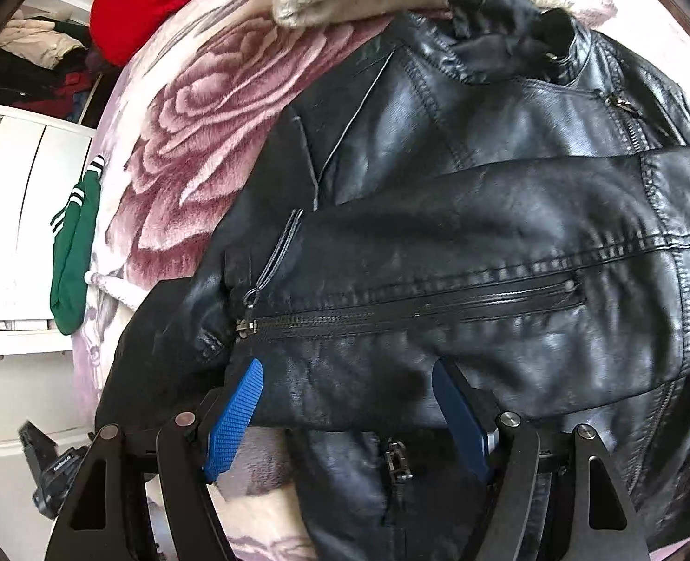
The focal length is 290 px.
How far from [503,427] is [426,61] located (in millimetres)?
248

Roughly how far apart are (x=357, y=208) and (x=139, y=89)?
579mm

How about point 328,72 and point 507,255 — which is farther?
point 328,72

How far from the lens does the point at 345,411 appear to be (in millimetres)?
153

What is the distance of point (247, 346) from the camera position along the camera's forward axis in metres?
0.17

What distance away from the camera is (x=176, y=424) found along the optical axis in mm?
68

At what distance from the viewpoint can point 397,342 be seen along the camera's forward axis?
0.15 metres

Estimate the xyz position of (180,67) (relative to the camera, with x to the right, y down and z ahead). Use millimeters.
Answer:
(-283, -368, 328)

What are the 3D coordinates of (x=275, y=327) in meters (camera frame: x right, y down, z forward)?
(-0.043, 0.029, 0.172)

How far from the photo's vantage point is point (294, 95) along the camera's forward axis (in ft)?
0.79

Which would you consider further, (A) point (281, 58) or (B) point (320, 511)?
(A) point (281, 58)

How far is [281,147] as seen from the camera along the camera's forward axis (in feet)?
0.70

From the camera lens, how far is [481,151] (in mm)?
159

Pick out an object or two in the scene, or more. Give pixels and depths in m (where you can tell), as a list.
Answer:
- green garment (74, 259)
- rose-patterned blanket (200, 124): 0.284 m
- black leather jacket (442, 259): 0.146 m

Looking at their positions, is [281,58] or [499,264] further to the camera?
[281,58]

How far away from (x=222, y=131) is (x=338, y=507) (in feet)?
1.25

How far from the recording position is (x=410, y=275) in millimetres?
150

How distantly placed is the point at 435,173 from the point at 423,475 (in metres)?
0.20
